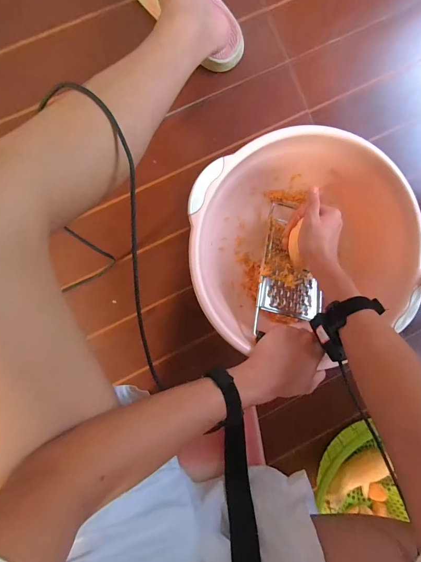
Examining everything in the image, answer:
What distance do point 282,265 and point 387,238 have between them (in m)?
0.18

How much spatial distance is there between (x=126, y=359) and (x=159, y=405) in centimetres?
28.2

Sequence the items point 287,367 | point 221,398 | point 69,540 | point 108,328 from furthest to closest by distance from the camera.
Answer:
point 108,328 > point 287,367 > point 221,398 > point 69,540

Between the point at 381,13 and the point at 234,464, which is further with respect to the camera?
the point at 381,13

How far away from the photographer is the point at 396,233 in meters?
0.48

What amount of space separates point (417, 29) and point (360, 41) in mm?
105

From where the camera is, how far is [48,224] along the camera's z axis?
310mm

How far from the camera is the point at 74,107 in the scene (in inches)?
12.78

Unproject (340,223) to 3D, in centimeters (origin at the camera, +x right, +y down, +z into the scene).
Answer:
(20.7, -9.3, 46.9)

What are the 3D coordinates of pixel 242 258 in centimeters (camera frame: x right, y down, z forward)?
(6.3, -4.4, 57.6)

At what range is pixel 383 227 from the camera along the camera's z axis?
0.50 m

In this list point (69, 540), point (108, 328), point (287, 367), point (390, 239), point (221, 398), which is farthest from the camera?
point (108, 328)

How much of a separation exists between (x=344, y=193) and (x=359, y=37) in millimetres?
377

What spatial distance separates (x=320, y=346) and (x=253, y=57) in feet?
1.72

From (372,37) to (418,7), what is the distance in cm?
8.8

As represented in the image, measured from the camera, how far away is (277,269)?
519 millimetres

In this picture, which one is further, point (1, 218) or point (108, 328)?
point (108, 328)

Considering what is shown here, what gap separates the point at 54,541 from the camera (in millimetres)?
235

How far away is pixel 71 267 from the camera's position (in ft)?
1.97

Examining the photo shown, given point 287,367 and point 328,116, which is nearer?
point 287,367

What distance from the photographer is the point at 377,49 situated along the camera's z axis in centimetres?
60.3

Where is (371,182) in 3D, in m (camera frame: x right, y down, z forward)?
(0.265, -0.162, 0.475)

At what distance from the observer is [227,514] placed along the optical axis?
0.39 meters
